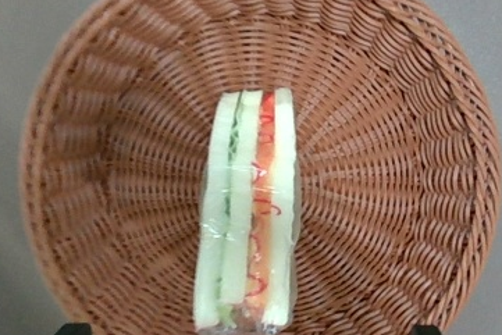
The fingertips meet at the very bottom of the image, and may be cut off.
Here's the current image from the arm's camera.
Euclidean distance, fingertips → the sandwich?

approx. 11.8 cm

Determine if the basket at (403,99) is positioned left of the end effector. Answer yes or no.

no

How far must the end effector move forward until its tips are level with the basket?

approx. 21.2 cm

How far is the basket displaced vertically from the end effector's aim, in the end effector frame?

up by 5.9 cm

